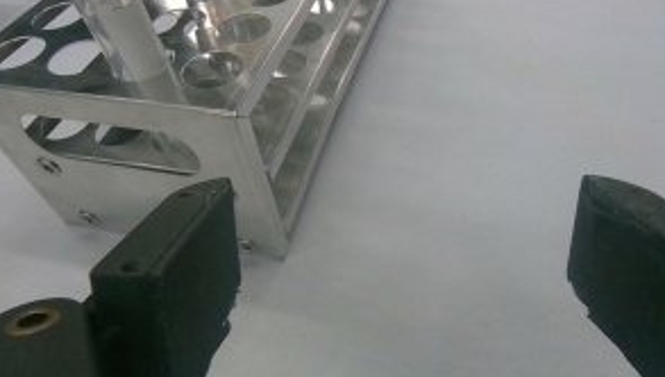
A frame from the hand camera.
How far off is the surface at (309, 294) from the tube at (116, 19)?
Answer:
Around 10.7 centimeters.
Of the surface at (663, 135) and the tube at (116, 19), which is a longer way from the camera?
Answer:
The surface at (663, 135).
How far from the camera would you say the surface at (255, 203) is?
Answer:
Around 17.1 centimeters.
Distance of the surface at (284, 264) from the lens?
Answer:
Around 19.3 centimeters.
Tell me the distance from the viewpoint to the surface at (309, 294).
Answer:
Around 18.3 centimeters.
